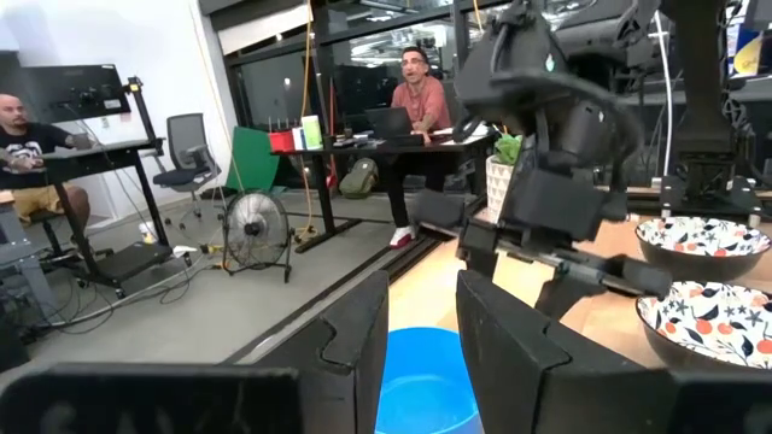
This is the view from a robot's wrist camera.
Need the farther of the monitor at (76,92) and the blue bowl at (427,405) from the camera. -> monitor
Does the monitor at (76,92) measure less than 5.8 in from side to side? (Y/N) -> N
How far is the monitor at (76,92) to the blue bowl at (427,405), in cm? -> 329.9
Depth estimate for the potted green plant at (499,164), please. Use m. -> 0.597
